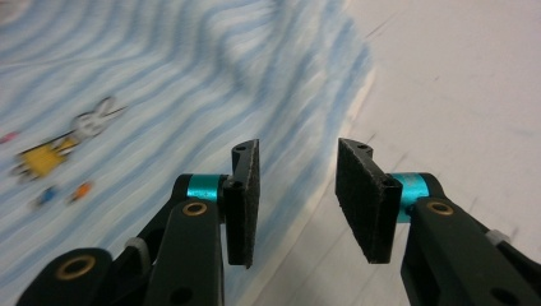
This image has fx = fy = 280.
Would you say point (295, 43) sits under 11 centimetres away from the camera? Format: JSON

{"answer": false}

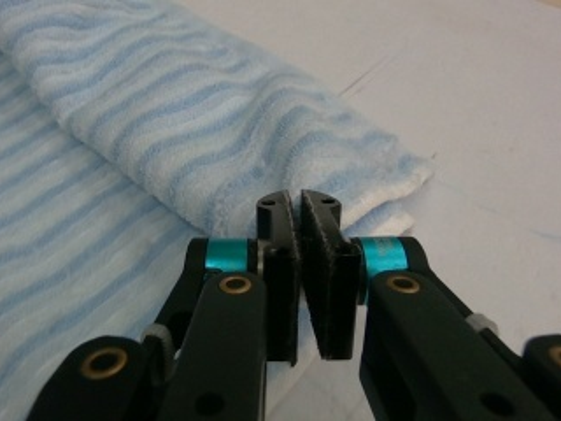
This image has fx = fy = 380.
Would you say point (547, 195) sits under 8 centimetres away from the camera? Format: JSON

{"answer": false}

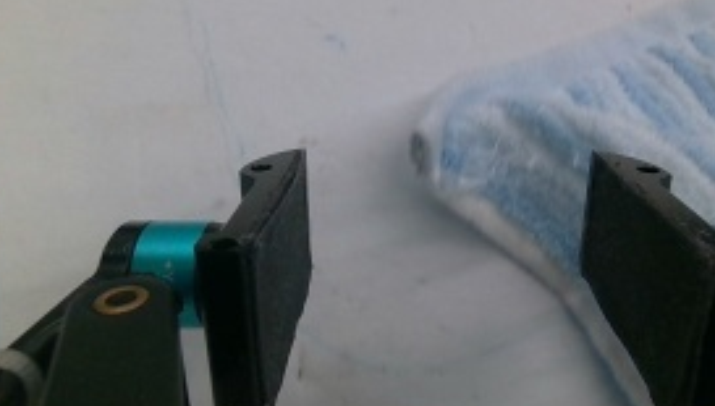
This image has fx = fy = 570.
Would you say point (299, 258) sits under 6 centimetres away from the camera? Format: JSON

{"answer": false}

